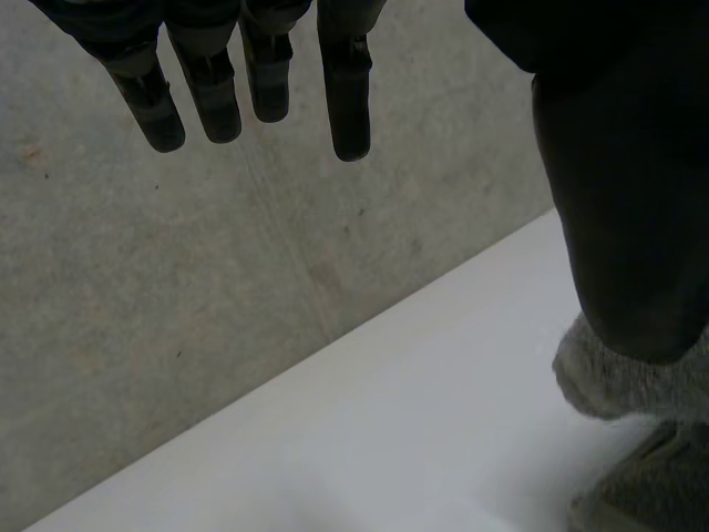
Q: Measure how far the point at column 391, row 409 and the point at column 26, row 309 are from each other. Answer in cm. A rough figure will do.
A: Roughly 45 centimeters in a straight line.
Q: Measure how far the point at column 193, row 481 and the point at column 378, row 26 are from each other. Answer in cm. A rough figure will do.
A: Roughly 72 centimeters in a straight line.
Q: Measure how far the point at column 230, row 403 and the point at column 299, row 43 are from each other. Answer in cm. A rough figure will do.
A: Roughly 55 centimeters in a straight line.
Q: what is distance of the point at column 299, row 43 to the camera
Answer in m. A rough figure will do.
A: Looks like 0.67 meters.
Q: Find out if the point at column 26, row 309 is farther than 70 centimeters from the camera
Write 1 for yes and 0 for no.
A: 0
